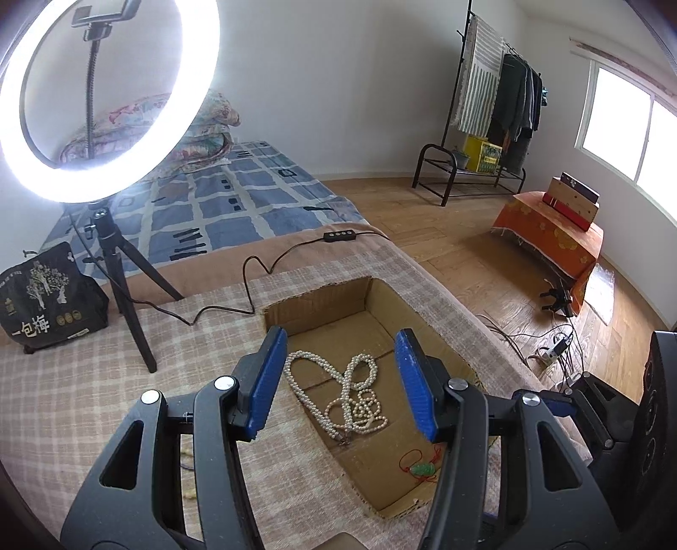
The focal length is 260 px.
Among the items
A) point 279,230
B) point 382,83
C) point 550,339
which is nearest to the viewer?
point 279,230

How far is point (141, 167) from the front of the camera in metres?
0.183

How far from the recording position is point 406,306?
0.324m

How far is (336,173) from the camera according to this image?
1783 mm

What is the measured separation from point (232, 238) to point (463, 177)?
236.8cm

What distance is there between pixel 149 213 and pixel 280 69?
114.3 centimetres

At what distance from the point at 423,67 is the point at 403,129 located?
1.873 feet

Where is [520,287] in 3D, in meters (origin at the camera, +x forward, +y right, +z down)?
(1.065, 0.900, 0.105)

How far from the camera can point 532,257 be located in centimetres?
133.5

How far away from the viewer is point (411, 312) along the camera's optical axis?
31.7 cm

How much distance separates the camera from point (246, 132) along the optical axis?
4.271 ft

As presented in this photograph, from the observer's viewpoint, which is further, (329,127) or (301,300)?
(329,127)

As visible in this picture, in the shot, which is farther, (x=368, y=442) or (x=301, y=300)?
(x=301, y=300)

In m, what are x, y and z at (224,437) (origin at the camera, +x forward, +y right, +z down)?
(0.051, -0.029, 0.043)

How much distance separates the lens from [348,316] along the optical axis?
0.373 m

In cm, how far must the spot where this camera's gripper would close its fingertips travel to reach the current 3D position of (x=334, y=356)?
20.2

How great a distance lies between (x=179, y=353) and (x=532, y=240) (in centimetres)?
169.6

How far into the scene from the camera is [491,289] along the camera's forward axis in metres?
1.029

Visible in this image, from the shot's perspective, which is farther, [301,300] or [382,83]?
[382,83]

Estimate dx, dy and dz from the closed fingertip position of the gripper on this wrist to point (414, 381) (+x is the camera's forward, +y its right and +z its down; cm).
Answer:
(-4.6, 2.8, 0.7)

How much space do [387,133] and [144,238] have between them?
1.782 m

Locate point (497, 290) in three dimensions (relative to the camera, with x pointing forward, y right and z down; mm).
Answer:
(1030, 726, 106)

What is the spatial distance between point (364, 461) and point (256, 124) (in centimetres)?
157.9

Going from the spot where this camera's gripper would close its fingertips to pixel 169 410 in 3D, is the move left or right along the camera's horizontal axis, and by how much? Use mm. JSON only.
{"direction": "left", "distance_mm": 54}

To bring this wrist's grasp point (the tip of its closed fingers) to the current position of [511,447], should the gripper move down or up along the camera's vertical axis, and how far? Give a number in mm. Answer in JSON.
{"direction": "down", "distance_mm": 20}

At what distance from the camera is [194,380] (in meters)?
0.260

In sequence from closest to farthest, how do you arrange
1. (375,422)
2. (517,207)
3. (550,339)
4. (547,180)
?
(375,422) < (550,339) < (517,207) < (547,180)
